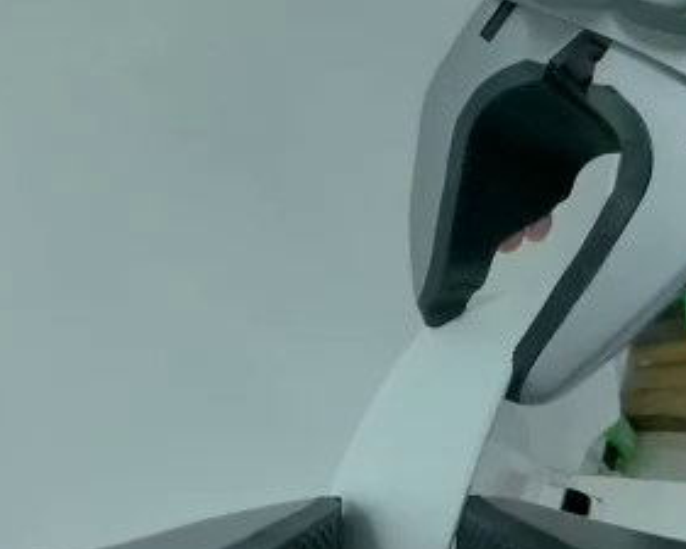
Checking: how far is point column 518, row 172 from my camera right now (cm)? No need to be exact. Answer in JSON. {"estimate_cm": 12}
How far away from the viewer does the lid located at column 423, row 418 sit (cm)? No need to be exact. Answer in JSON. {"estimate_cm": 11}
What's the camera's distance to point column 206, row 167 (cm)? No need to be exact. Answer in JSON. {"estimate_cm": 54}
